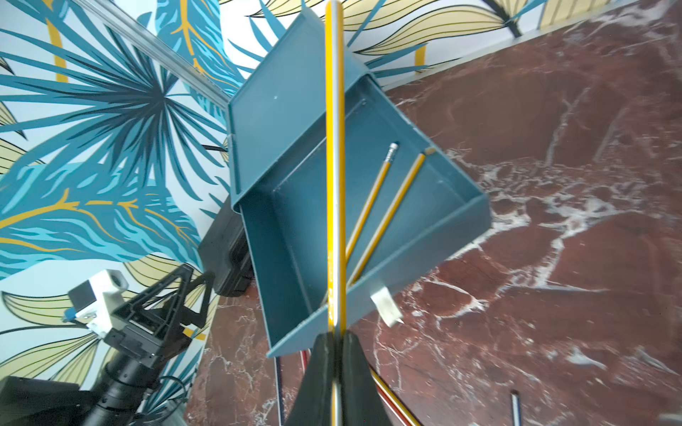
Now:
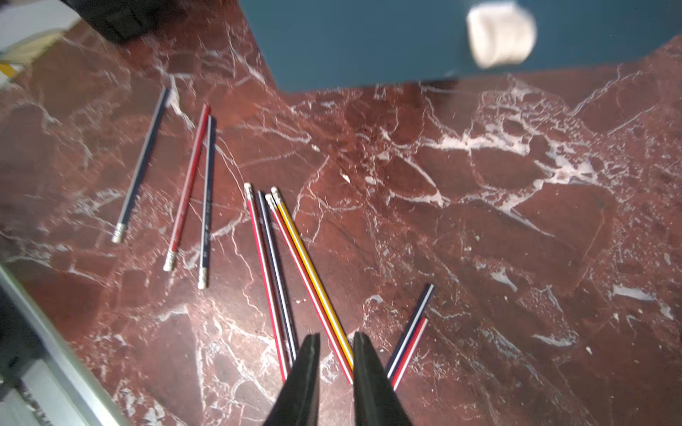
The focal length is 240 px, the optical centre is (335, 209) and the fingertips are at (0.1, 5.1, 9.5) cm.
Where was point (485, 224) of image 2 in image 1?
[530, 308]
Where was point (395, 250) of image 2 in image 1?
[466, 370]
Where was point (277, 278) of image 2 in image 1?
out of view
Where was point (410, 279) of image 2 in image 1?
[493, 395]
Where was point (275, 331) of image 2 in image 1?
out of view
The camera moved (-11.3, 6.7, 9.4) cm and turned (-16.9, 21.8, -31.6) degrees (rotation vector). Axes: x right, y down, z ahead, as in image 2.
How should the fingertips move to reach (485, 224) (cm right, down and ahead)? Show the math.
Same point in image 1: (530, 308)
Lens distortion: small
Corrected for the turn = (530, 308) rotated by (16.9, -21.8, 31.6) degrees = (361, 270)
Parallax in x = 361 - 485 = -124 px
Pixels from centre = 361 - 335 = 26 px
Depth = (focal length · move right - pixels from centre · move ahead) / parallax = (240 · (-11.3) - 26 · 9.4) / (-124) = (-2712 - 244.4) / (-124) = -2956.4 / (-124) = 23.8 cm
Right of the camera ≈ 14.9 cm
Down from the camera ≈ 1.3 cm
From the fingertips = (right, down, depth) - fingertips = (14.9, 1.3, 23.8) - (0.1, 5.1, 9.5) = (14.8, -3.8, 14.3) cm
Between the fingers? no
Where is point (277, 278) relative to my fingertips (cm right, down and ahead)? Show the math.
Same point in image 1: out of view, so can't triangulate
Estimated depth ≈ 24.0 cm
Right of the camera ≈ -5.7 cm
Down from the camera ≈ 6.4 cm
From the fingertips = (right, down, depth) - fingertips = (-5.7, 6.4, 24.0) - (0.1, 5.1, 9.5) = (-5.8, 1.3, 14.5) cm
Between the fingers? no
